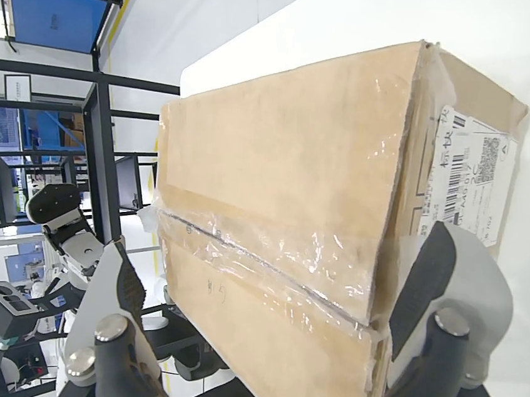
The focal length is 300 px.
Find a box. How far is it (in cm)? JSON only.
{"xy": [308, 216], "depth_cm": 18.3}
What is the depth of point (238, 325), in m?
0.257
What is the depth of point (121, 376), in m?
0.068
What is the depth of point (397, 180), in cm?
14.1
